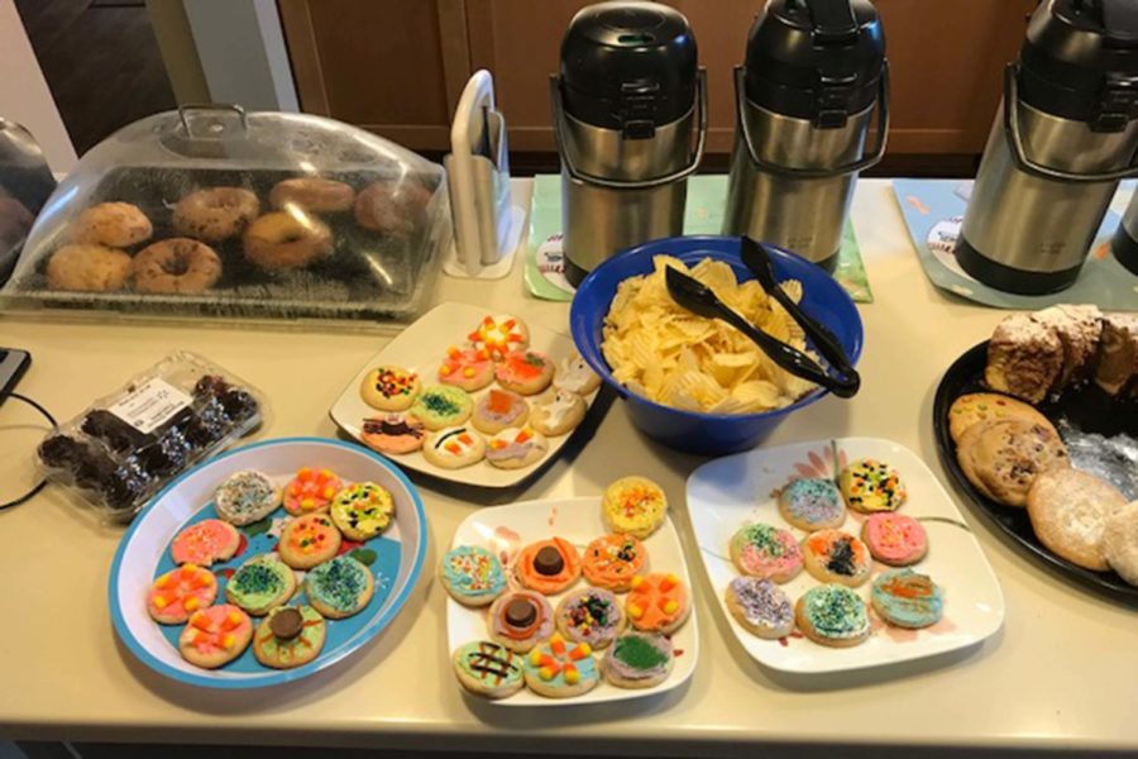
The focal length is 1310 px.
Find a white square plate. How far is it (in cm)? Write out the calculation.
Location: (926, 504)
Endpoints: (688, 486), (1002, 617)
Size in pixels = sqrt((1002 - 688)^2 + (617 - 486)^2) = 340 px
Real size ≈ 30.1 cm
Depth = focal length * real size / size in pixels = 1310 * 30.1 / 340 = 116.0 cm
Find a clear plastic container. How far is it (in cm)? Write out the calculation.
Location: (151, 434)
Endpoints: (55, 482), (247, 383)
Size in pixels = sqrt((247 - 55)^2 + (482 - 383)^2) = 216 px
Real size ≈ 20.6 cm
Depth = focal length * real size / size in pixels = 1310 * 20.6 / 216 = 124.9 cm
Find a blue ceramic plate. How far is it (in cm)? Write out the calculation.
Location: (261, 539)
Endpoints: (111, 602), (422, 511)
Size in pixels = sqrt((422 - 111)^2 + (602 - 511)^2) = 324 px
Real size ≈ 29.0 cm
Depth = focal length * real size / size in pixels = 1310 * 29.0 / 324 = 117.3 cm
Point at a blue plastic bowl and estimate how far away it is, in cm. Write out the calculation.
Location: (698, 423)
Endpoints: (574, 339), (860, 334)
Size in pixels = sqrt((860 - 574)^2 + (339 - 334)^2) = 286 px
Real size ≈ 27.1 cm
Depth = focal length * real size / size in pixels = 1310 * 27.1 / 286 = 124.1 cm
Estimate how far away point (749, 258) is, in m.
1.272
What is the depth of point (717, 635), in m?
1.118
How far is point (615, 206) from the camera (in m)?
1.369
